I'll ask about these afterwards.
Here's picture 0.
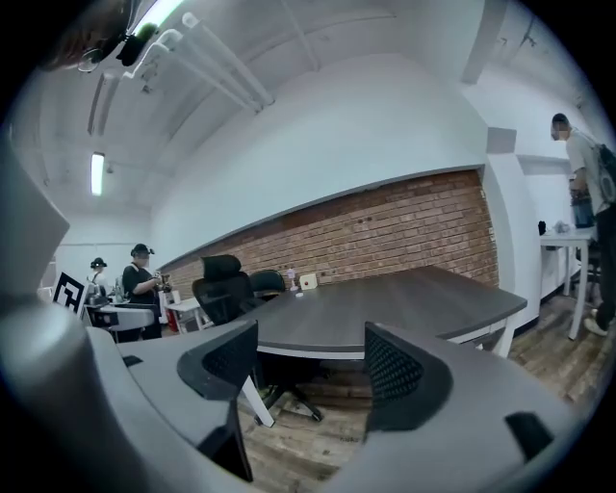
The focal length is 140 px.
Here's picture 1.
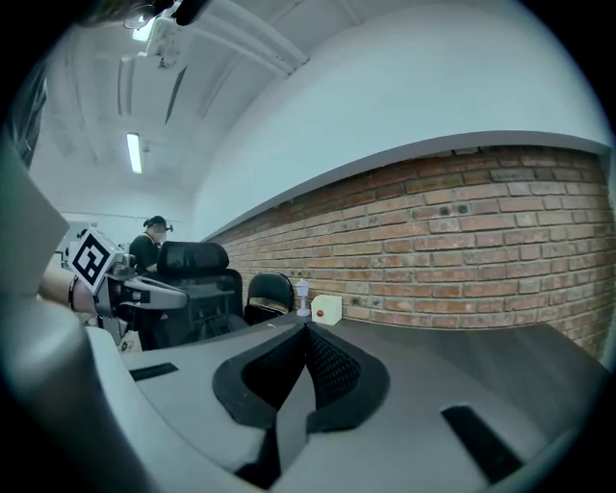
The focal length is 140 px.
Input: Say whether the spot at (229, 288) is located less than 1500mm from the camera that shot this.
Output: Yes.
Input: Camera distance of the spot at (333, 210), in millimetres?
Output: 734
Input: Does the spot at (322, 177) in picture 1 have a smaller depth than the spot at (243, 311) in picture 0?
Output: Yes.
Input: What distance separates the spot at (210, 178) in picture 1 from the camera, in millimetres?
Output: 2095
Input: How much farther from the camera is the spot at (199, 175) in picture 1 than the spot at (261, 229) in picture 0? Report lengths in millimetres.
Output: 1275
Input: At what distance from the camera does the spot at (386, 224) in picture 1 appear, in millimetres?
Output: 566
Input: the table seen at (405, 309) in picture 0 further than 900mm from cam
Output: No.
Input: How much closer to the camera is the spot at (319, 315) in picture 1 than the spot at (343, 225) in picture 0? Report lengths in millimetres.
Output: 557
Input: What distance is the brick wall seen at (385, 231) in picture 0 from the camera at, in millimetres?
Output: 1035
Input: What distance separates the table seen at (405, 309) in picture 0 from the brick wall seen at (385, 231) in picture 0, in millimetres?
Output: 723
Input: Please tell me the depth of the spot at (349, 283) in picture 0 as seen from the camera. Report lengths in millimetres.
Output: 1027
